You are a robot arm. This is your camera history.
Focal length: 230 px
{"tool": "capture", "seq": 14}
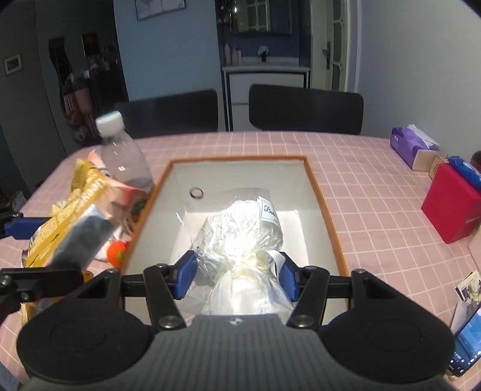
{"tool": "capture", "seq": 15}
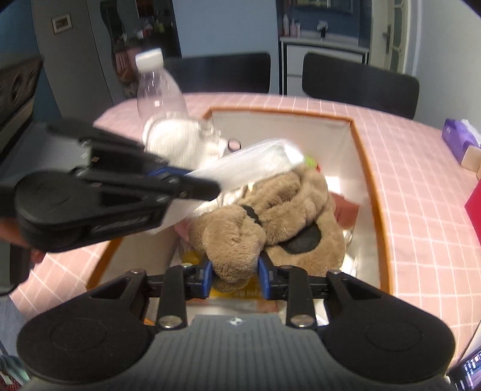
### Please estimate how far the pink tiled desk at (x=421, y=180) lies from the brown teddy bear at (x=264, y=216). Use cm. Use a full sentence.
The pink tiled desk at (x=421, y=180) and the brown teddy bear at (x=264, y=216) sit about 37.8 cm from each other.

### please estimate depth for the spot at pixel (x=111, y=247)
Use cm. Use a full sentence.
From the viewpoint of this photo, the spot at pixel (x=111, y=247) is 16.3 cm away.

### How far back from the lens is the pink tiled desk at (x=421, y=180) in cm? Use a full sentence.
Relative to the camera, the pink tiled desk at (x=421, y=180) sits at a depth of 32.6 cm.

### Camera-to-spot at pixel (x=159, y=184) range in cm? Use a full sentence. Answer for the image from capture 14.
From where the picture was taken, the spot at pixel (x=159, y=184) is about 29.0 cm away.

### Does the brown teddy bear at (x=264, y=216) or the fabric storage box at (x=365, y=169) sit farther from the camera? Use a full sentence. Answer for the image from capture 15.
Checking the brown teddy bear at (x=264, y=216) against the fabric storage box at (x=365, y=169), the farther from the camera turns out to be the fabric storage box.

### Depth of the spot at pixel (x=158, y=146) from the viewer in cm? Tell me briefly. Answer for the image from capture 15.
The spot at pixel (x=158, y=146) sits 20.3 cm from the camera.

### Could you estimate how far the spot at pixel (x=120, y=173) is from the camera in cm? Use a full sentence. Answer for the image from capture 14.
The z-distance from the camera to the spot at pixel (x=120, y=173) is 23.4 cm.

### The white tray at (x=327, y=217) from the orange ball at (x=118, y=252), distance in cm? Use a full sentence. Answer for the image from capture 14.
Between the white tray at (x=327, y=217) and the orange ball at (x=118, y=252), the distance is 28.7 cm.

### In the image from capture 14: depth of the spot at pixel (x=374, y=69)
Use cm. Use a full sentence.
Relative to the camera, the spot at pixel (x=374, y=69) sits at a depth of 71.7 cm.

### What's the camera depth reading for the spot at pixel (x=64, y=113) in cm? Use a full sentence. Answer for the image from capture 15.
By my estimate, the spot at pixel (x=64, y=113) is 170.6 cm from the camera.

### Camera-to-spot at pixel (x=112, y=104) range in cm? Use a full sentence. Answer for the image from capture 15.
The camera depth at the spot at pixel (x=112, y=104) is 233.3 cm.

